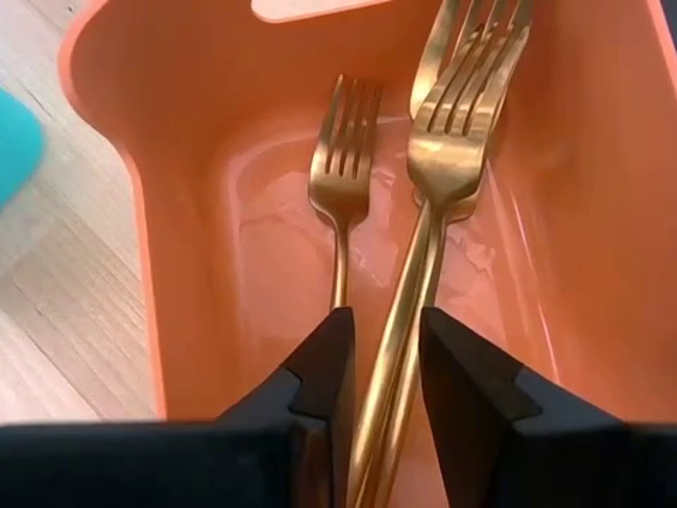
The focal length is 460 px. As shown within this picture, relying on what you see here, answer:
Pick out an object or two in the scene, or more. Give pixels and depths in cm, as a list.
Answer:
- gold fork [442,168]: 12.8 cm
- orange bin [632,282]: 12.2 cm

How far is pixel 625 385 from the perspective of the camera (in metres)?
0.132

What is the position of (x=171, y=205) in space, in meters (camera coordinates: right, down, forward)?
(-0.055, -0.016, 0.151)

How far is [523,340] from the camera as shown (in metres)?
0.166

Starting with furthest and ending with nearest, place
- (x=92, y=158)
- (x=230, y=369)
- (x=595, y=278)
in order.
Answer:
(x=92, y=158)
(x=230, y=369)
(x=595, y=278)

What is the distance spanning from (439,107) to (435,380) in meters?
0.076

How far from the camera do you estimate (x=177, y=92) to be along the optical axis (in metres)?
0.145

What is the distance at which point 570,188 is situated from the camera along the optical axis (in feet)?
0.463

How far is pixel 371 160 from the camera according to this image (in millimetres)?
175

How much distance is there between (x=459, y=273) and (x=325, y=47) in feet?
0.303

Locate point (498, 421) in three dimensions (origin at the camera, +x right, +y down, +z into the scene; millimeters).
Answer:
(23, 24, 65)

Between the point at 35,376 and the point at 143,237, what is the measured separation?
0.097 metres

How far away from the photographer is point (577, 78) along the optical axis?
0.126 meters

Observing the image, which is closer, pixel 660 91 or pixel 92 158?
pixel 660 91

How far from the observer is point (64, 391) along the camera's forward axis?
7.17 inches

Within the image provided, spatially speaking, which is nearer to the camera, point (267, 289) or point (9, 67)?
point (267, 289)

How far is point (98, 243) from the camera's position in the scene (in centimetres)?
18.8

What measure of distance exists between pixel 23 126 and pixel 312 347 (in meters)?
0.167
